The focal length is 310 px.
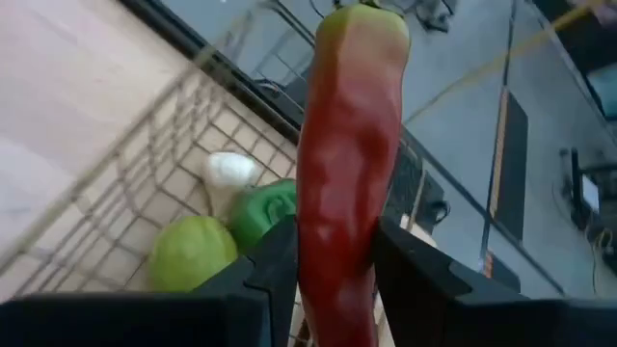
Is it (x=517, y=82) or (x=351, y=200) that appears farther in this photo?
(x=517, y=82)

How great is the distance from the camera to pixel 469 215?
2.18 meters

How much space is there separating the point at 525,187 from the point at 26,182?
335.0 centimetres

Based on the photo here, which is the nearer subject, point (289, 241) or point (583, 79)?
point (289, 241)

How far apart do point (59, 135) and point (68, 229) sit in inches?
3.03

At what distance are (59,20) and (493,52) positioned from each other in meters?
3.66

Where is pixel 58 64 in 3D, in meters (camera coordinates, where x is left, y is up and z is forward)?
(0.213, 0.093, 0.260)

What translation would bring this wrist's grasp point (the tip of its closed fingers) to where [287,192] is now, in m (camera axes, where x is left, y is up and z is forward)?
(0.030, 0.003, 0.165)

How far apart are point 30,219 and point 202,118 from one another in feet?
0.54

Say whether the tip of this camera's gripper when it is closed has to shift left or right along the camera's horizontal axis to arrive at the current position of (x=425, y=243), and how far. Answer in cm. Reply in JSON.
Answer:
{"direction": "right", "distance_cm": 2.0}

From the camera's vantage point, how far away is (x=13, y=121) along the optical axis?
23.6 centimetres

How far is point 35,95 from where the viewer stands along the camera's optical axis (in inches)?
9.71

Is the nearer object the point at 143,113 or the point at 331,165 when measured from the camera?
the point at 331,165

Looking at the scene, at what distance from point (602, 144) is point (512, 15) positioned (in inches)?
99.25

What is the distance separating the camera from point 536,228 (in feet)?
8.91

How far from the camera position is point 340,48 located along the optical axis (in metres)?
0.10

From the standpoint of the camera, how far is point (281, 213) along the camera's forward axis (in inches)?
10.67

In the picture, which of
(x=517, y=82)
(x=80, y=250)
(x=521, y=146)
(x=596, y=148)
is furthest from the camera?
(x=596, y=148)

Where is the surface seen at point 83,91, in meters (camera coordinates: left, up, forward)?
(0.196, 0.072, 0.267)

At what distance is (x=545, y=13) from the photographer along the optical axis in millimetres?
4293

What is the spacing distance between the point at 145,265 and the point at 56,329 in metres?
0.26

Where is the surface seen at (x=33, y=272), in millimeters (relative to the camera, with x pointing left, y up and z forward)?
(201, -71, 224)

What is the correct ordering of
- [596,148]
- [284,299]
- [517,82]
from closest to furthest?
[284,299]
[517,82]
[596,148]

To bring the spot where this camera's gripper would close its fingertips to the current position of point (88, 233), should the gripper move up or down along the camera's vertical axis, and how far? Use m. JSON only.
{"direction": "down", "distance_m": 0.028}

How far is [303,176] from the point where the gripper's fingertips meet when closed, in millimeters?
24

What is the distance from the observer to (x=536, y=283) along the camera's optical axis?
248.4cm

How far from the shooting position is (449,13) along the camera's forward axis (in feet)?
8.22
